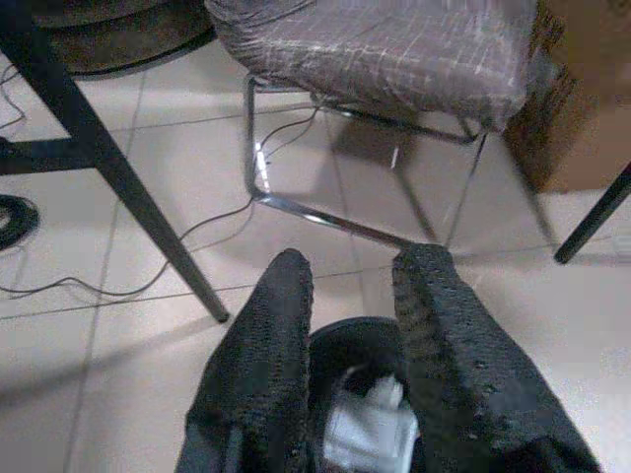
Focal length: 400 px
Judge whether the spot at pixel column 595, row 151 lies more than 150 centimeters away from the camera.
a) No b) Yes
a) No

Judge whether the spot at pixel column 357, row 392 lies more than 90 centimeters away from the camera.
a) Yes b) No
b) No

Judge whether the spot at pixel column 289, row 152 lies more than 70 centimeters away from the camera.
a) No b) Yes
b) Yes

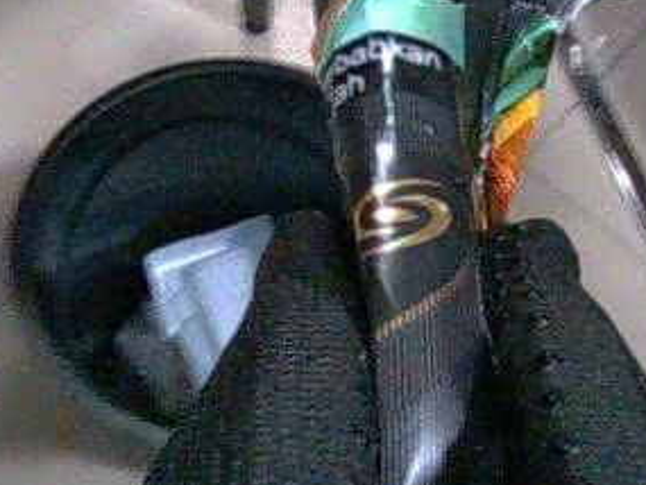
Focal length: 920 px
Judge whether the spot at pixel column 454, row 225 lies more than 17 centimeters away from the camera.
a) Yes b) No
b) No

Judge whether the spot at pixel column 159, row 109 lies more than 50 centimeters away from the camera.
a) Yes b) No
a) Yes

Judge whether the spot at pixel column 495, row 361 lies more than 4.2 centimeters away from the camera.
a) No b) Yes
b) Yes

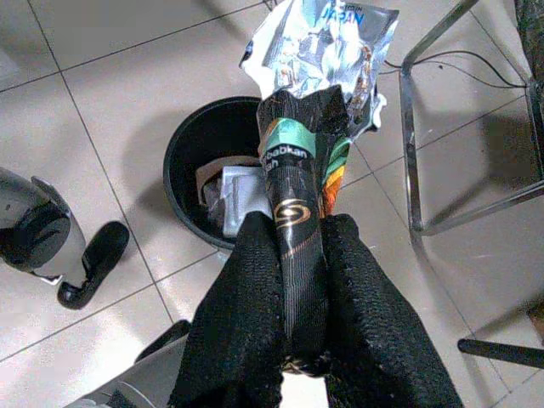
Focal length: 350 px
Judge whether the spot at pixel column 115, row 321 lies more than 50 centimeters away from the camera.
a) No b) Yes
b) Yes

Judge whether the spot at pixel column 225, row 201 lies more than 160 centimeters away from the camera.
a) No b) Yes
a) No

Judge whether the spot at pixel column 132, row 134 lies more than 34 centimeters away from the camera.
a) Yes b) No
a) Yes

